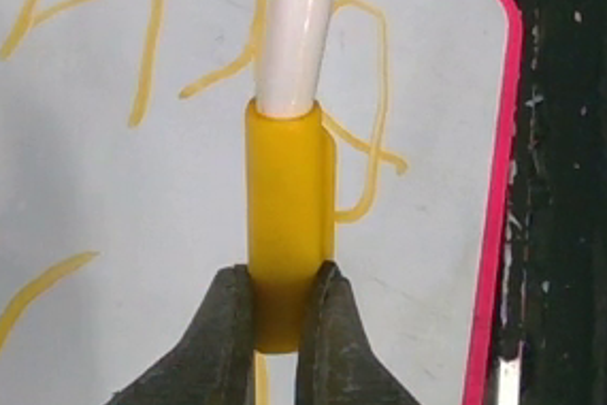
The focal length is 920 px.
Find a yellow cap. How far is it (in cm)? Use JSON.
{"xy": [286, 143], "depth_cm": 12.6}
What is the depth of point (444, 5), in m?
0.34
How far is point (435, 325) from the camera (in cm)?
26.0
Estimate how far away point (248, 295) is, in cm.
13.0
